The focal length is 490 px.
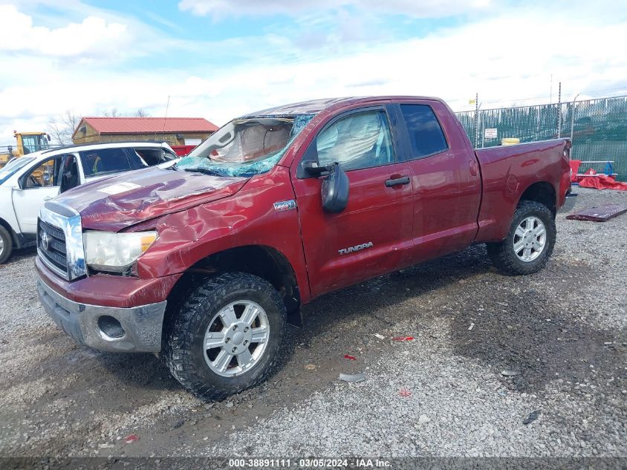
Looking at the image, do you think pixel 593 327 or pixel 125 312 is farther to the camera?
pixel 593 327

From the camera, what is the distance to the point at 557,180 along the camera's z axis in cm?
538

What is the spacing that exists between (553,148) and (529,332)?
2.33 metres

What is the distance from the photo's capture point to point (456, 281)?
17.7 ft

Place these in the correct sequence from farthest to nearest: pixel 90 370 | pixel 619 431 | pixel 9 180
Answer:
1. pixel 9 180
2. pixel 90 370
3. pixel 619 431

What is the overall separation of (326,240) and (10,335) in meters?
3.27

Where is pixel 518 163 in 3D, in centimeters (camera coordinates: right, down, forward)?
(210, -73, 497)

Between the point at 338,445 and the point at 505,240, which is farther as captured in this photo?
the point at 505,240

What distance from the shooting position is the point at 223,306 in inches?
124

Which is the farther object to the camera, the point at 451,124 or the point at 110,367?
the point at 451,124

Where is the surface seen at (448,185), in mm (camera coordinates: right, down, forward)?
(1208, -446, 4366)

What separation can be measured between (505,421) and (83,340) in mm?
2629

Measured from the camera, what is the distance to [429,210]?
167 inches

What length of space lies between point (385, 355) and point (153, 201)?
2082 millimetres

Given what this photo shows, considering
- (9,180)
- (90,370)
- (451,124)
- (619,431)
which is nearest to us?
(619,431)

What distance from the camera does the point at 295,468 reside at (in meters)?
2.62

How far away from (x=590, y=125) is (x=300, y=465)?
14.7 metres

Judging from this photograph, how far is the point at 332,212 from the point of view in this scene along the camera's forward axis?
3.59 m

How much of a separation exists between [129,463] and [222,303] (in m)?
1.03

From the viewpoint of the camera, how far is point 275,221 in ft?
11.0

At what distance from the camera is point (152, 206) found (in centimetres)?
302

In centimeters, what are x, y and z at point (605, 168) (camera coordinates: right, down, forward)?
(799, -181, 1335)

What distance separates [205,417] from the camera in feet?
10.3
